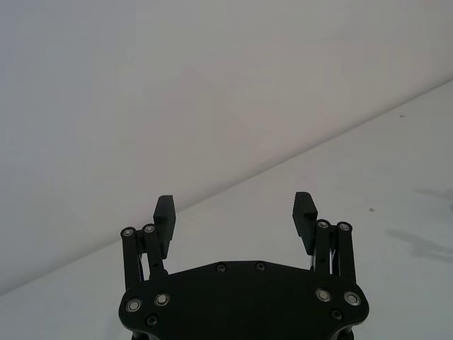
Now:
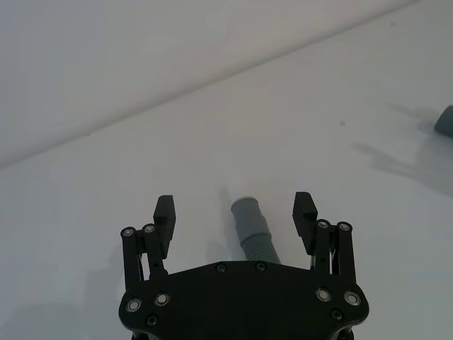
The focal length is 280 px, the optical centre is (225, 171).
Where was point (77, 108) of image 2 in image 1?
[119, 214]
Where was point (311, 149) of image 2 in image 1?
hidden
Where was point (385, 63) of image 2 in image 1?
[401, 150]
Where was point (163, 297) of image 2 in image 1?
on the gripper
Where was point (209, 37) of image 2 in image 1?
[234, 143]
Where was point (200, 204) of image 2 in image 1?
hidden
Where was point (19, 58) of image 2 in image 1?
[77, 176]
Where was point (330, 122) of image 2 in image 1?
[358, 210]
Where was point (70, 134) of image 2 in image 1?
[111, 239]
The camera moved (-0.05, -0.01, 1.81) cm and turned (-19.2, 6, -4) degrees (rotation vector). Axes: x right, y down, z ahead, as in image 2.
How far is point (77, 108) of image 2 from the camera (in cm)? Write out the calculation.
Match in image 1: (119, 214)
Lens distortion: small
Corrected for the turn = (119, 214) rotated by (19.2, -6, 4) degrees = (83, 110)
Shift in x = 83 - 77 = 6 px, too small to triangulate
Depth by eye: about 36.9 cm
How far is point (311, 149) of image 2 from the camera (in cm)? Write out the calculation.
Match in image 1: hidden, so can't triangulate
Depth by eye: about 31.8 cm
